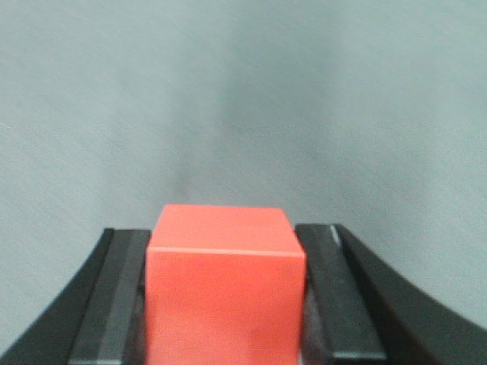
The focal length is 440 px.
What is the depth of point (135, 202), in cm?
23.4
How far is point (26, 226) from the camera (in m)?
0.229
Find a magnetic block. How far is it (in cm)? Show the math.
Pixel: (227, 266)
Endpoints: (146, 285), (304, 285)
Apparent size = 304 - 146 = 158 px
Actual size ≈ 3.5 cm
Depth = focal length · actual size / apparent size = 440 · 3.5 / 158 = 9.7 cm
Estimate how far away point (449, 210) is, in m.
0.241
